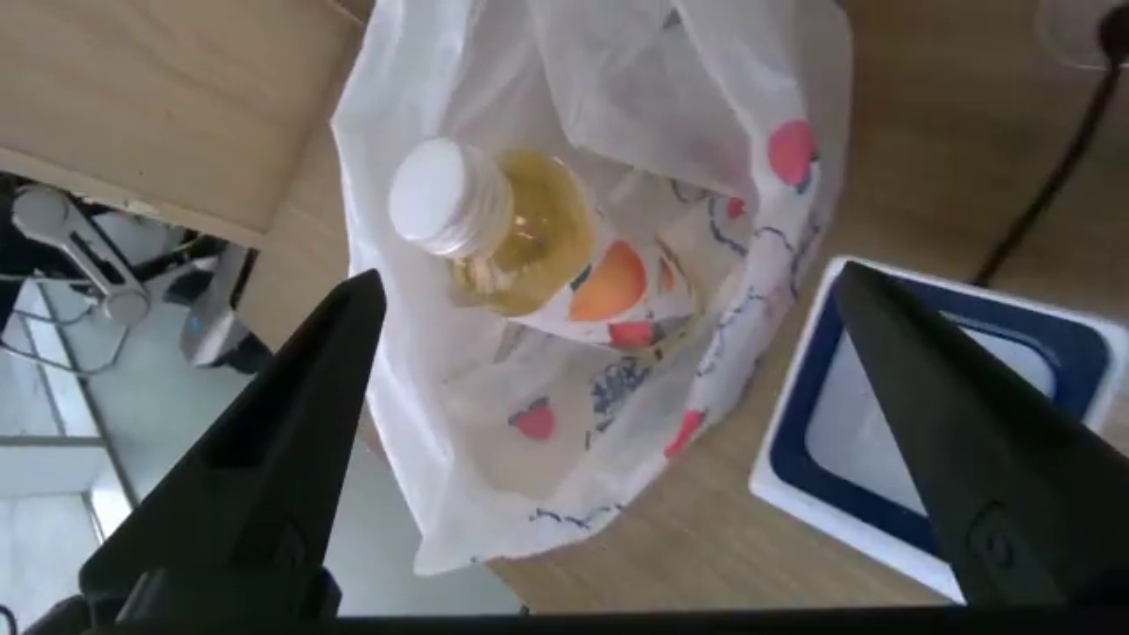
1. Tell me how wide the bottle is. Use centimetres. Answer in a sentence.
To grasp the bottle, the gripper must open about 5.9 centimetres.
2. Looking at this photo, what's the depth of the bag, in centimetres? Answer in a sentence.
From where the picture was taken, the bag is about 30.4 centimetres away.
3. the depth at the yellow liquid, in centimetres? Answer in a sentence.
Looking through the camera, the yellow liquid is about 21.6 centimetres away.
